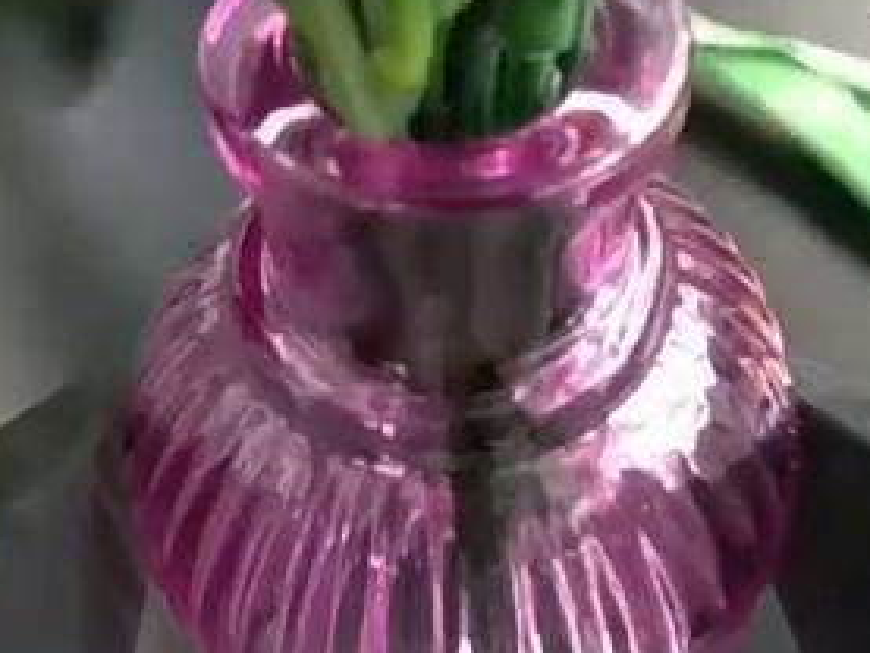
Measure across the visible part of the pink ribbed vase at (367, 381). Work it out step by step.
Actual size ≈ 6.0 cm
Opposite edges: (137, 380), (793, 385)
Size in pixels = √((793 - 137)² + (385 - 380)²) = 656 px
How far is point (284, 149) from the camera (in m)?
0.07
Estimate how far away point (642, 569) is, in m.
0.08
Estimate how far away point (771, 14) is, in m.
0.28
